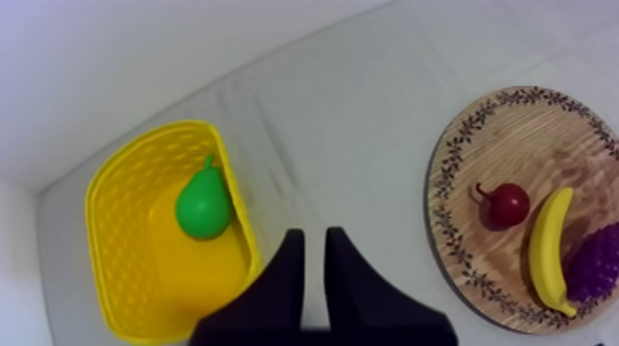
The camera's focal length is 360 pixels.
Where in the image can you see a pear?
(203,206)
